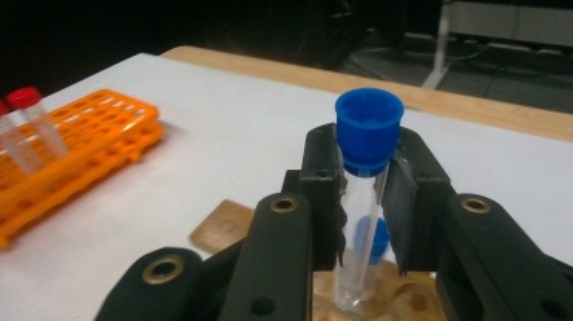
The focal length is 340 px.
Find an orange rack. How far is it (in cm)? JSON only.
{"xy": [107, 125], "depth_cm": 38.2}
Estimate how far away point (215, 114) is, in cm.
47.4
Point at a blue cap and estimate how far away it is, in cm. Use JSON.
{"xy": [369, 108], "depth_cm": 7.3}
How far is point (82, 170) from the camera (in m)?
0.358
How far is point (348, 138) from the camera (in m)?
0.069
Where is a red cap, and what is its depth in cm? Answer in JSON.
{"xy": [23, 97], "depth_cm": 29.4}
